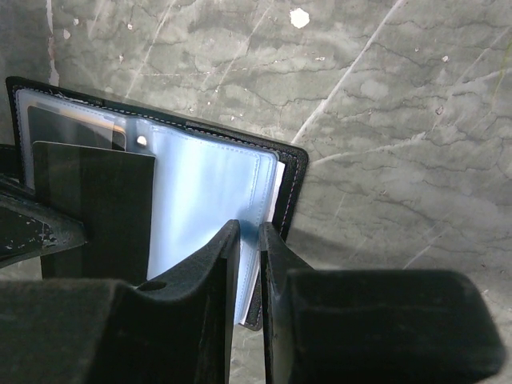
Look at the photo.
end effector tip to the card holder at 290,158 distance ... 3.6 cm
